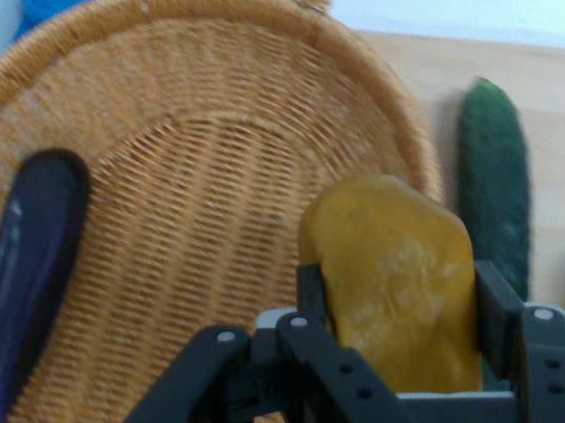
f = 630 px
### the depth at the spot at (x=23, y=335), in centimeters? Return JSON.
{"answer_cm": 32.9}

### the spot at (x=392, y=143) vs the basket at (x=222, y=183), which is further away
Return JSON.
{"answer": "basket at (x=222, y=183)"}

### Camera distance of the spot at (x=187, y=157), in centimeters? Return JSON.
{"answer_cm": 39.0}

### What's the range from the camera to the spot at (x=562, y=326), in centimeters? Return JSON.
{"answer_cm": 13.9}

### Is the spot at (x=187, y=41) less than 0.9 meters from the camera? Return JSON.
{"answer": true}

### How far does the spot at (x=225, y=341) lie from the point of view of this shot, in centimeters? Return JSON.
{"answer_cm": 13.9}

